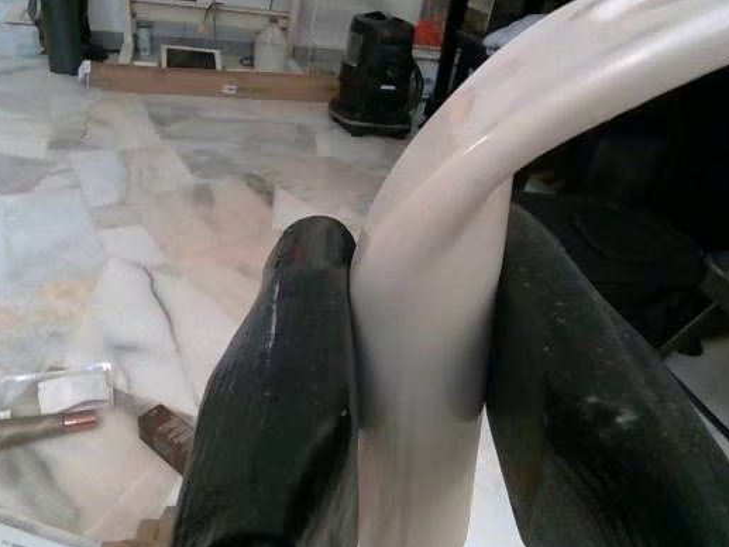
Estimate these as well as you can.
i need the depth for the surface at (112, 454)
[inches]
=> around 32.5in
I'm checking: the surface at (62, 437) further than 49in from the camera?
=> no
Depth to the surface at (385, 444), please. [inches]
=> around 3.3in
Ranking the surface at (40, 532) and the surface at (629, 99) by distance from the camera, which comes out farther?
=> the surface at (40, 532)
